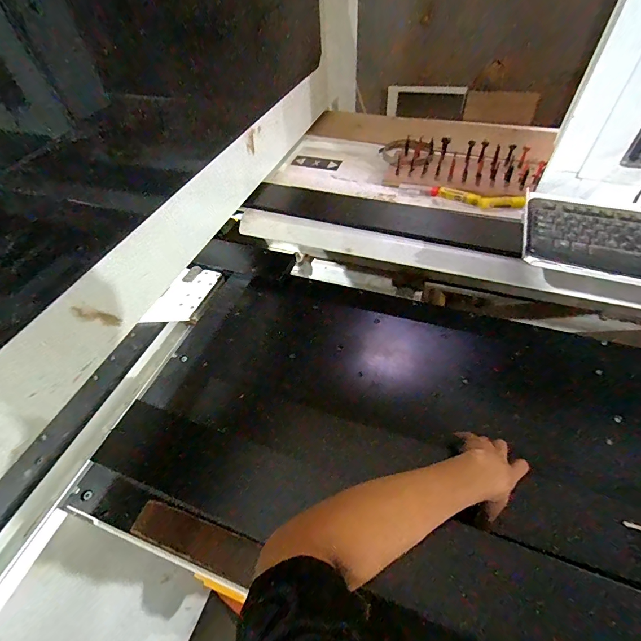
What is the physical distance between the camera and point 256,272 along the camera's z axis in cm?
85.6

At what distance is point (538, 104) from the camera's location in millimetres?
1971

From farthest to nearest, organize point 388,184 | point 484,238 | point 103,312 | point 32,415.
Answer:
point 388,184, point 484,238, point 103,312, point 32,415

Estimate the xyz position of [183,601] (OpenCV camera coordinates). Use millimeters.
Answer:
(-368, 757, 956)

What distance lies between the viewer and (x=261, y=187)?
886 millimetres

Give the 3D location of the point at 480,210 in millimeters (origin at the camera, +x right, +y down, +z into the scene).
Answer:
(369, -255, 821)

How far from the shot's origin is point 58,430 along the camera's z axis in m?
0.652

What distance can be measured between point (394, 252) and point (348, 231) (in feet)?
0.362

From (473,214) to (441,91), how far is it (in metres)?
1.784

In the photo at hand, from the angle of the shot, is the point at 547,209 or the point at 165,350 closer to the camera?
the point at 547,209

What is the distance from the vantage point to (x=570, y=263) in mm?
552

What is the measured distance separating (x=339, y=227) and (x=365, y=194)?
7.13 inches

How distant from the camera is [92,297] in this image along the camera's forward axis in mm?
510

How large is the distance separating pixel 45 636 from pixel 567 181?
48.61 inches

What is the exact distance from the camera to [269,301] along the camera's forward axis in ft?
2.640

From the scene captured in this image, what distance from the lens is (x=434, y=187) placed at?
2.775 ft

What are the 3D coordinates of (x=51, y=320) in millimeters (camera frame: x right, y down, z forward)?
(-353, 0, 466)

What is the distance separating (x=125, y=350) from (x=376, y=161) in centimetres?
78.4

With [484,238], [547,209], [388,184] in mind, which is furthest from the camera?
[388,184]

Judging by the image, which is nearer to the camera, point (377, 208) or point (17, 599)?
point (17, 599)

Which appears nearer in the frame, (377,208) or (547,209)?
(547,209)

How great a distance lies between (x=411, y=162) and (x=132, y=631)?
49.85 inches

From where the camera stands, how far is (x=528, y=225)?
58.8 cm
